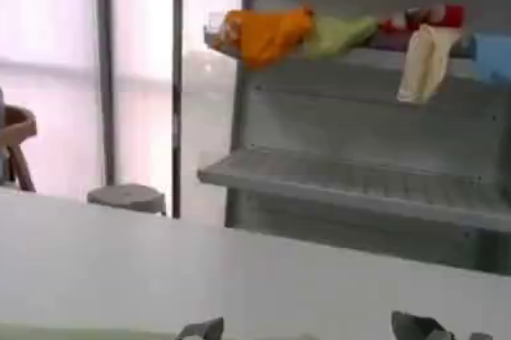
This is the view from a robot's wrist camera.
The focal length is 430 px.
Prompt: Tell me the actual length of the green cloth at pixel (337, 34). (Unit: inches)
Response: 5.8 in

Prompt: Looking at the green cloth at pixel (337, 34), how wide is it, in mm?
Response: 82 mm

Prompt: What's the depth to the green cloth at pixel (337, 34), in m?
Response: 1.003 m

